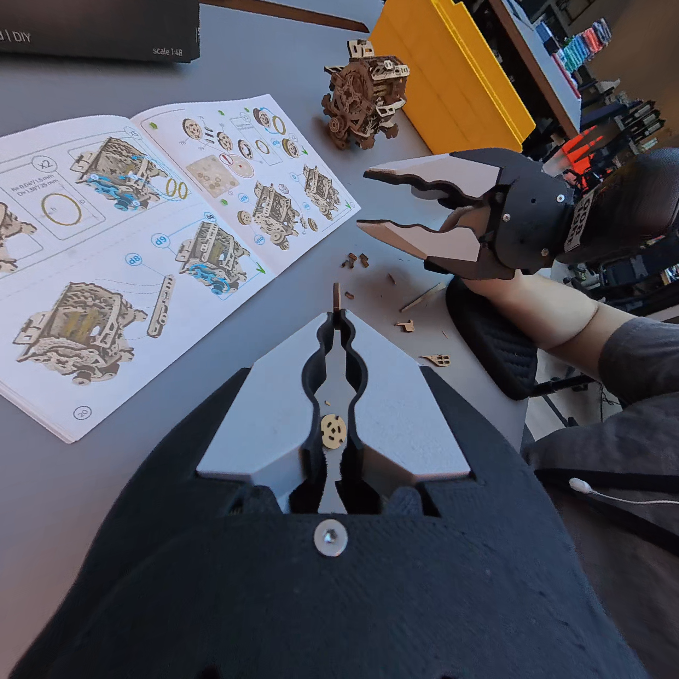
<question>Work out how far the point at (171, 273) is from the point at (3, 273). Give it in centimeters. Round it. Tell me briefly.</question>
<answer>As the crow flies, the point at (171, 273) to the point at (3, 273) is 7 centimeters.</answer>
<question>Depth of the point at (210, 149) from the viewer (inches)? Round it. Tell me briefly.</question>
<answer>The camera sees the point at (210, 149) at a depth of 9 inches.</answer>
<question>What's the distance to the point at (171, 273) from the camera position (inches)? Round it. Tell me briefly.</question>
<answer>Along the camera's viewing axis, the point at (171, 273) is 7 inches out.</answer>
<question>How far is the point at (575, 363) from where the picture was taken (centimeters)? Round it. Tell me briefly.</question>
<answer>From where the picture was taken, the point at (575, 363) is about 42 centimeters away.</answer>
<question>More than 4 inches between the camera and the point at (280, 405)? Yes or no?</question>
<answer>no</answer>
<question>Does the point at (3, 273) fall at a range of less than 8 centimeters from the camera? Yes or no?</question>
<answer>no</answer>
